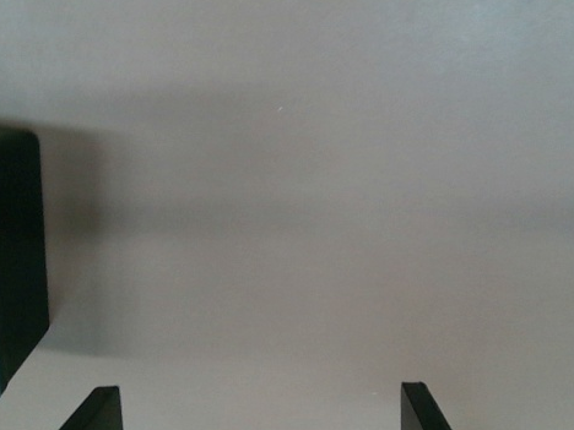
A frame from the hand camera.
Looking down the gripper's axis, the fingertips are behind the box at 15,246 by 26 cm.
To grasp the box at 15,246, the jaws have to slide left.
